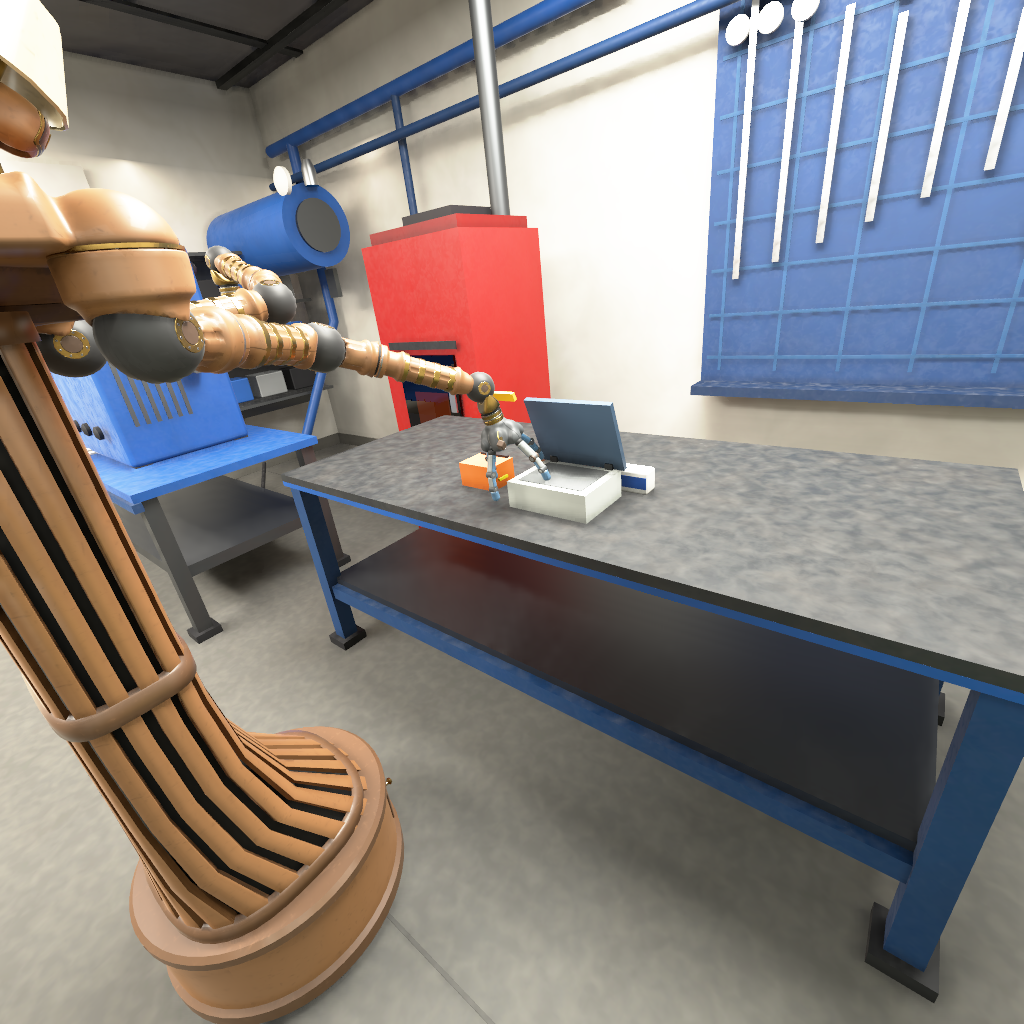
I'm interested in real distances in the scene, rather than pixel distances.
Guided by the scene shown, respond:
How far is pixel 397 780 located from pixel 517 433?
1.21 m

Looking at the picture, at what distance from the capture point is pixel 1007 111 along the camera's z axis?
181.4cm

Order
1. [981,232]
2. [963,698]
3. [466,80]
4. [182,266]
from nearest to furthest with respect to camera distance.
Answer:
[182,266], [963,698], [981,232], [466,80]

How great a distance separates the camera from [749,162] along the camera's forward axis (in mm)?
2358

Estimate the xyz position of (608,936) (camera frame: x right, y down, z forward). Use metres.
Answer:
(0.232, 1.023, 1.194)

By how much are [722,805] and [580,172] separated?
322.0 centimetres

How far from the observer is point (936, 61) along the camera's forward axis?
1.89 meters

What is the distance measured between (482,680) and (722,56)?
9.792ft

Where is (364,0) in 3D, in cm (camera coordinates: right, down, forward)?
(-98.0, -339.9, 329.4)

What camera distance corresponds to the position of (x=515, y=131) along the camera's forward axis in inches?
120.53

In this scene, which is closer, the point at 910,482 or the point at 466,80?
the point at 910,482

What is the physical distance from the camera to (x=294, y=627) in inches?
98.16

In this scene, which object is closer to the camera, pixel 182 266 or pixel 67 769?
pixel 182 266

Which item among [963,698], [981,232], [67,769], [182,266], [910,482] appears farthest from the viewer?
[981,232]

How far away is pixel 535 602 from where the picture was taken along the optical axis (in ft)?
6.13

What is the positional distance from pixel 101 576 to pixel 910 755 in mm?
1677

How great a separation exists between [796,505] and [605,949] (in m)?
1.17

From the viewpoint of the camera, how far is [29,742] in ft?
6.47

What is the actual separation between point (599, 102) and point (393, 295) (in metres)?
1.56

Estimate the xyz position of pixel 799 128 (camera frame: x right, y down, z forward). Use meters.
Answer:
(1.276, -1.702, 2.200)

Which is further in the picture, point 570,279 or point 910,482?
point 570,279

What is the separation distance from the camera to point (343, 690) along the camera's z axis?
2.05m

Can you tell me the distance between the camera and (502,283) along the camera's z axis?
2.51 meters
